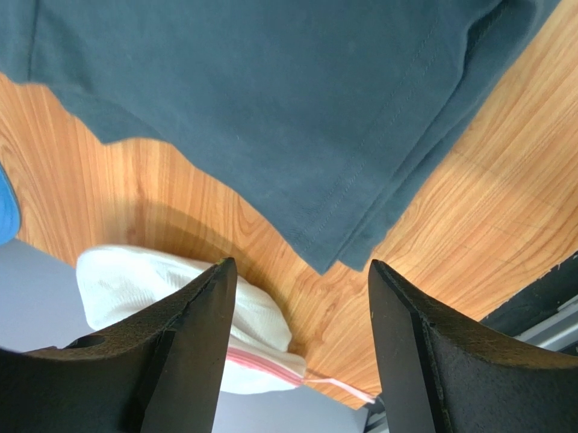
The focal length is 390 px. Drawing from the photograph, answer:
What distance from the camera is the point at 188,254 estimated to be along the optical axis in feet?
1.05

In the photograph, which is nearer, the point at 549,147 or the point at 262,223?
the point at 549,147

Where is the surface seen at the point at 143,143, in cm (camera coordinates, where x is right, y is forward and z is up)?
(-9.3, 25.6, 4.7)

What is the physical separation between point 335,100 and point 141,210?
0.640 ft

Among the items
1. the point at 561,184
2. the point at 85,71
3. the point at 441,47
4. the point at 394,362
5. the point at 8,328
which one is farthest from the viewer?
the point at 8,328

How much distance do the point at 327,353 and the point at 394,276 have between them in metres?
0.25

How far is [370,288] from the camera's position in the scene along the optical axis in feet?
0.47

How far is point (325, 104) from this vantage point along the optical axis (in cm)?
17.6

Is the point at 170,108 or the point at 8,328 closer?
the point at 170,108

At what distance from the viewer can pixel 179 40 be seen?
0.18 meters

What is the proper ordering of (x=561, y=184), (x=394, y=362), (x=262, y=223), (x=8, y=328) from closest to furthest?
(x=394, y=362) → (x=561, y=184) → (x=262, y=223) → (x=8, y=328)

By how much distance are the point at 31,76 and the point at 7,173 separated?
7.31 inches

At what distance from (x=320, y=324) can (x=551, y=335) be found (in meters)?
0.16

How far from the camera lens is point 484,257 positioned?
8.41 inches

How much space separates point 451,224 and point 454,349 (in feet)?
0.51

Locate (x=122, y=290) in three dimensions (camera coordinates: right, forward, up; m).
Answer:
(-0.125, 0.297, -0.055)

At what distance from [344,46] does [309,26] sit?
0.02m

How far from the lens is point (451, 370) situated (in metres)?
0.06

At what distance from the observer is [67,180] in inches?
12.44

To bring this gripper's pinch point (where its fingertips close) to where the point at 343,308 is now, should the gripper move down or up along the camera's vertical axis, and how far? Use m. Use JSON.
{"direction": "down", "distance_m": 0.049}

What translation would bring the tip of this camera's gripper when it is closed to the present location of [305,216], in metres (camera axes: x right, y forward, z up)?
(0.004, 0.064, 0.020)

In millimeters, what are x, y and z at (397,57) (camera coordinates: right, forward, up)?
(43, 155, 64)

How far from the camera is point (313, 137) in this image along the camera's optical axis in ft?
0.61

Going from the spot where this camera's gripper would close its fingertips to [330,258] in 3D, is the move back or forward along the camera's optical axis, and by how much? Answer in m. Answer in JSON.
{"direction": "forward", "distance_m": 0.074}

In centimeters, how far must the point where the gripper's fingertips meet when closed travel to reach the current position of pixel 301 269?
13.2

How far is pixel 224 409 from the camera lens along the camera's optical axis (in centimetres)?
41.2
